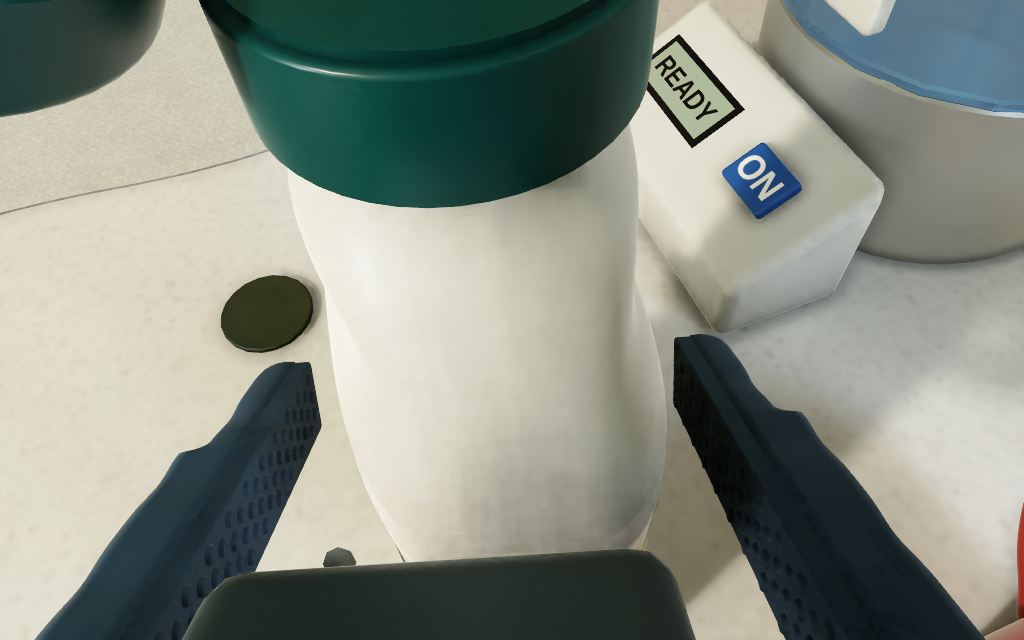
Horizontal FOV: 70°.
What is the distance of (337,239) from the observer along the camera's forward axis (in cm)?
7.3

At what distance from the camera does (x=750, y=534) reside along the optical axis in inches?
4.56

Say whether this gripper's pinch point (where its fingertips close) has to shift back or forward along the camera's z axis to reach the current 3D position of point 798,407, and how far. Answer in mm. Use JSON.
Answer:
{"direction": "forward", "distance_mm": 91}

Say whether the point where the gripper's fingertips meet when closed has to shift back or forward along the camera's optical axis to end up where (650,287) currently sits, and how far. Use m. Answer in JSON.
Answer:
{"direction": "forward", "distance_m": 0.124}

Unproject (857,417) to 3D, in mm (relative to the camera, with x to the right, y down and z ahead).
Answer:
(120, 34, 256)

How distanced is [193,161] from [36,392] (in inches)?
4.89

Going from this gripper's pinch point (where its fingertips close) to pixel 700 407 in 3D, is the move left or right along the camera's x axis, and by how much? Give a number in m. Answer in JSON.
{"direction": "right", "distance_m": 0.040}

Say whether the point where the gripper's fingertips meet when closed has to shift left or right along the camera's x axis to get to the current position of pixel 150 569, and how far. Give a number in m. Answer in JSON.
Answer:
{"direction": "left", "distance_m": 0.045}

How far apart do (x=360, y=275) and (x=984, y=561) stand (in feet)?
0.774

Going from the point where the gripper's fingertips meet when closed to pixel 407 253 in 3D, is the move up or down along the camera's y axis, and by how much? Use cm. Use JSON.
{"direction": "up", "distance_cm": 2.0}

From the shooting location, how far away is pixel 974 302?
0.280 metres

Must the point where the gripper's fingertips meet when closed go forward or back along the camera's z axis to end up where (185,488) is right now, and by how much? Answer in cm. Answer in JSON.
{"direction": "back", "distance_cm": 5.0}

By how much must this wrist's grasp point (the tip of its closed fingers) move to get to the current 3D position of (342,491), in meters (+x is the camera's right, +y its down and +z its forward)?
(-0.054, 0.044, 0.083)

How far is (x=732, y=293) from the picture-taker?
254 mm

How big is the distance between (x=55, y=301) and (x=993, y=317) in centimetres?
36.9

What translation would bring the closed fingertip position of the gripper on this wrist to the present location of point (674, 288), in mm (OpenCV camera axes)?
(68, -27, 123)

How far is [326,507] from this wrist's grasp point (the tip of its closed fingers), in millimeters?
110

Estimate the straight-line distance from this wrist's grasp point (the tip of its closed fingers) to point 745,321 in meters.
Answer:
0.137

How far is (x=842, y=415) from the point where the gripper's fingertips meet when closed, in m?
0.150

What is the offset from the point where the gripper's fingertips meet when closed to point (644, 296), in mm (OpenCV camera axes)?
(56, -23, 121)
